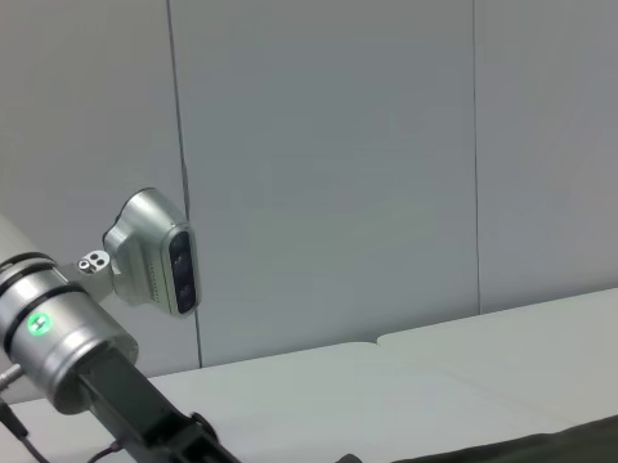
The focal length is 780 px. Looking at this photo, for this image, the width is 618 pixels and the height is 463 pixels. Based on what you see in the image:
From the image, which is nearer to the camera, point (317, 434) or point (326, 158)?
point (317, 434)

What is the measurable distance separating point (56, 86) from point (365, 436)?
45.5 centimetres

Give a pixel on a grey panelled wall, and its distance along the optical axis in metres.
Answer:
[375,135], 0.947 metres

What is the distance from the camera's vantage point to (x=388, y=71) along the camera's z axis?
944 mm

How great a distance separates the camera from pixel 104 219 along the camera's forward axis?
2.689 feet

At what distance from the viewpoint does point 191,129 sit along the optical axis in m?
0.85

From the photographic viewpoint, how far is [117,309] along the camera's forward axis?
0.83m

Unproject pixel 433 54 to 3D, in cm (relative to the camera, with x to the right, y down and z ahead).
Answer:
(15.1, -21.6, 96.8)

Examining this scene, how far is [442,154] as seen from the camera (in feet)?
3.26

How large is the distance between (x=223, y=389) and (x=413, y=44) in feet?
1.54

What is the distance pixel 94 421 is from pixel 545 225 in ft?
2.16

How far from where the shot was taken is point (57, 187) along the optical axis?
79.4cm

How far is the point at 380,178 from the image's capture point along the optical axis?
95.9 centimetres

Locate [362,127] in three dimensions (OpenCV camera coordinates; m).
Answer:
(0.064, -0.124, 0.939)

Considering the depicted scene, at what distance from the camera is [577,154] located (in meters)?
1.09

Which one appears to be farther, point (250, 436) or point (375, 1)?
point (375, 1)

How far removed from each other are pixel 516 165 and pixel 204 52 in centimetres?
45.0

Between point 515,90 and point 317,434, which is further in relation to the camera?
point 515,90
